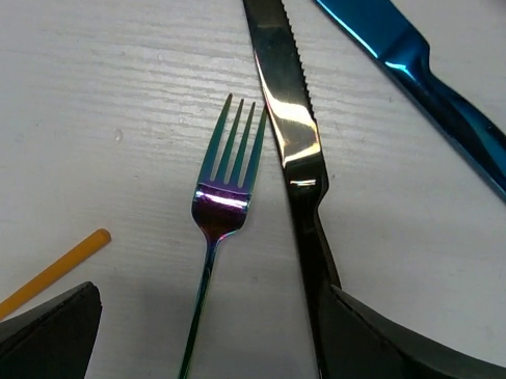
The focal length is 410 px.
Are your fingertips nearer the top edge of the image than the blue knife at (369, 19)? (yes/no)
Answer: no
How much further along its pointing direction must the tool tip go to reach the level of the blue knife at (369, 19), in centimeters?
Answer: 9.9 centimeters
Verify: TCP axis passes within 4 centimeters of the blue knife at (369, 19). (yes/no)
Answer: no
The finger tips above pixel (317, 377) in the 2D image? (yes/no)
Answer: yes
